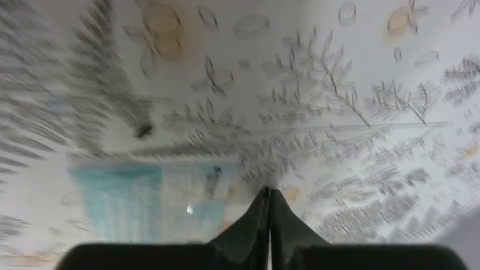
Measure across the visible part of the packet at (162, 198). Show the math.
True size ≈ 6.0 cm
Edges: (83, 200), (225, 198)
Apparent size = √((225 − 83)² + (200 − 198)²) = 142 px
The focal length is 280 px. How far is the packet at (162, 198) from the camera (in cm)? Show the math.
Depth = focal length × true size ÷ apparent size = 280 × 6.0 ÷ 142 = 11.8 cm
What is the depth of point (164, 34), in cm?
7.6
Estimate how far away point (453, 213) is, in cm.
31.9
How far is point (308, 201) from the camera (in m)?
0.177
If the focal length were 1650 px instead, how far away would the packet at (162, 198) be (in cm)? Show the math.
Depth = focal length × true size ÷ apparent size = 1650 × 6.0 ÷ 142 = 69.7 cm
